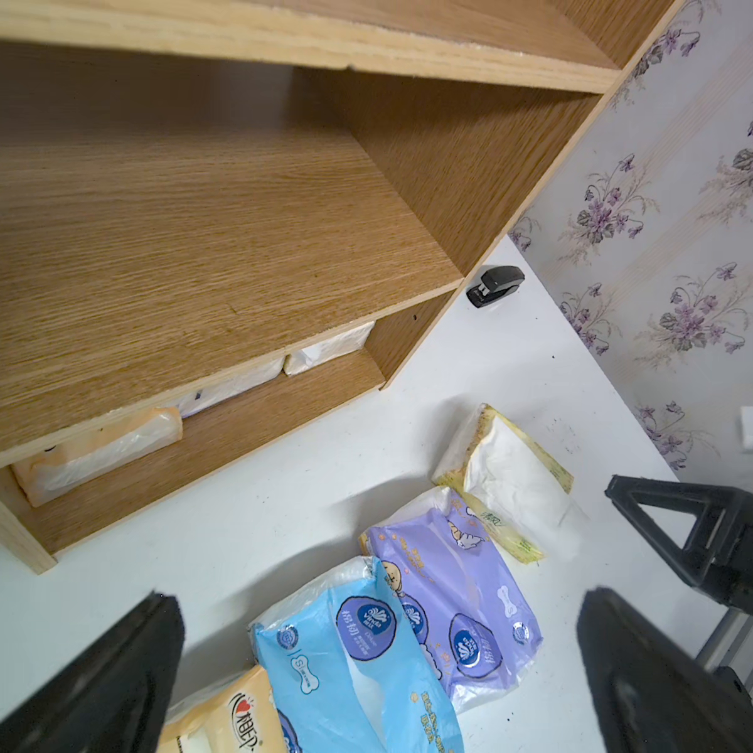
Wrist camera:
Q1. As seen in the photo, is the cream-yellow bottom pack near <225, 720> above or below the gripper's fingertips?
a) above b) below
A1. b) below

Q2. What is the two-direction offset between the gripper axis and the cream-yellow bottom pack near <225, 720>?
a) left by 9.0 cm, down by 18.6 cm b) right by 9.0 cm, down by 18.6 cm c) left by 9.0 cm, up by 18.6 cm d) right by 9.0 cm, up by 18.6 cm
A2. a) left by 9.0 cm, down by 18.6 cm

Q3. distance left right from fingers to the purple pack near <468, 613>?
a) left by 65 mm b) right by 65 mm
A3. b) right by 65 mm

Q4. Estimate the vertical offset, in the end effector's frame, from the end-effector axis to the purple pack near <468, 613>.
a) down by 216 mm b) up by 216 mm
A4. a) down by 216 mm

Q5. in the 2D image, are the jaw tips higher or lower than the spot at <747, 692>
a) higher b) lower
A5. a) higher

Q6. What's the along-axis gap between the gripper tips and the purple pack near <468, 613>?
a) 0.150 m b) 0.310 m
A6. a) 0.150 m

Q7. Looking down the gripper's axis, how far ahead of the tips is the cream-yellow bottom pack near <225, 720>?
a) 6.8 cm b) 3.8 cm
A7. a) 6.8 cm

